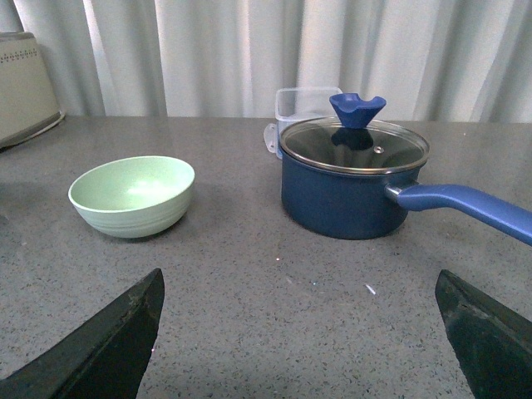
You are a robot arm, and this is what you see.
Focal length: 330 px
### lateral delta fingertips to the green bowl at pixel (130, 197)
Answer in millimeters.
183 to the left

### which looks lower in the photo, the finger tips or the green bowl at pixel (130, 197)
The finger tips

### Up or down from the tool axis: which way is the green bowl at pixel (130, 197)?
down

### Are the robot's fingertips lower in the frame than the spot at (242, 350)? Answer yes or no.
No

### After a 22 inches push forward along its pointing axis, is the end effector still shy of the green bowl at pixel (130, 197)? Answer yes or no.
No

